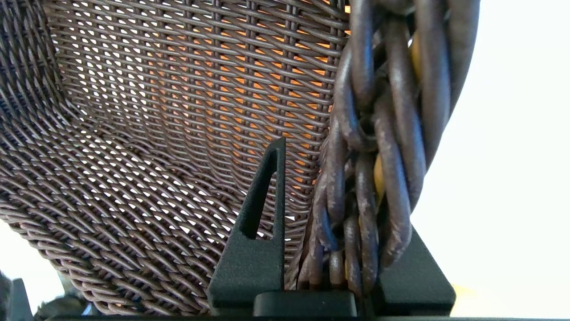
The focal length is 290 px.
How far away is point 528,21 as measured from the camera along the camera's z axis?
290mm

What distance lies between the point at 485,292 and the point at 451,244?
2.39 inches

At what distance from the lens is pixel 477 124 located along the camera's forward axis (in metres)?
0.316

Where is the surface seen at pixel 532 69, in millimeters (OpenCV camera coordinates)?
(252, -95, 291)

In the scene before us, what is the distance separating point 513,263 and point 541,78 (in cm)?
19.6

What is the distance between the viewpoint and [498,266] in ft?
1.039

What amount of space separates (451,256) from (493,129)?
0.151 m

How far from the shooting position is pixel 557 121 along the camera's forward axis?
28.6cm

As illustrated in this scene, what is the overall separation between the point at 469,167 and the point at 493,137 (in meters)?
0.039

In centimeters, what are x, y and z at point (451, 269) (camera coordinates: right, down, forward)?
(19.6, 12.7, 33.8)

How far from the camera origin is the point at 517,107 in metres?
0.299

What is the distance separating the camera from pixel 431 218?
0.344 m

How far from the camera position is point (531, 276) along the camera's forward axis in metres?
0.304

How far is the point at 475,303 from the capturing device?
0.329 m

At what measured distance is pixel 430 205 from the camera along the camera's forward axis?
343mm

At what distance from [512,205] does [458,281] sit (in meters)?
0.107

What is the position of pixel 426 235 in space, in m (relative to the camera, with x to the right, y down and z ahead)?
(0.172, 0.088, 0.348)

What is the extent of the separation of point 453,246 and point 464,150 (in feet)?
0.371
